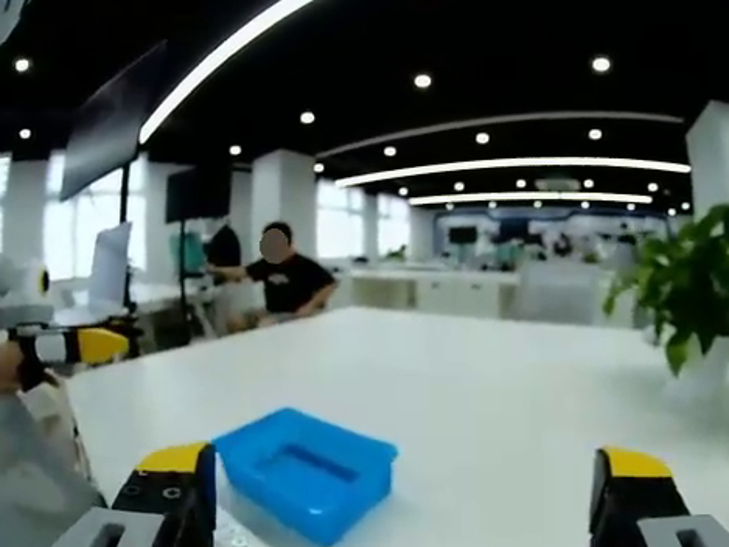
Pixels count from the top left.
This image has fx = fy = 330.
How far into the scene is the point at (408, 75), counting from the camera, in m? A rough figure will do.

2.8 m.

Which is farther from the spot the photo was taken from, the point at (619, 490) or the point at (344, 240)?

The point at (344, 240).

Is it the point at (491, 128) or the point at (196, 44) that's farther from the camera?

The point at (491, 128).

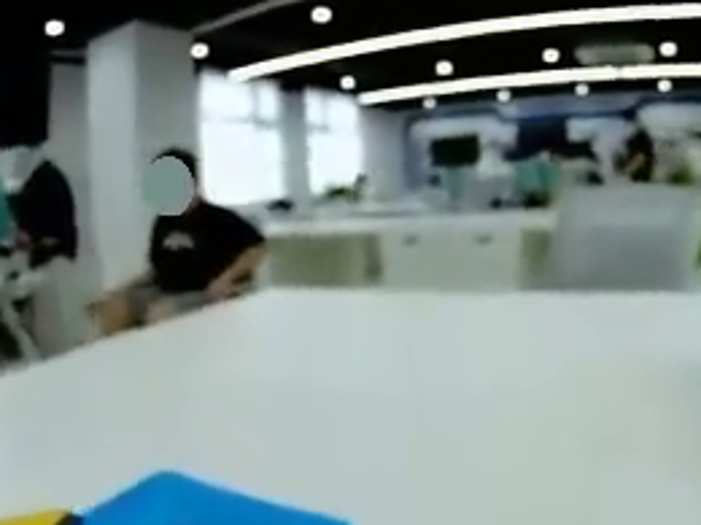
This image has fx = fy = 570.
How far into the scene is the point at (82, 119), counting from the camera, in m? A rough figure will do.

4.5 m.

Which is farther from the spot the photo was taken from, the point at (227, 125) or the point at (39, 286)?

The point at (227, 125).

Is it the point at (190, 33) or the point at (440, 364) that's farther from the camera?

The point at (190, 33).

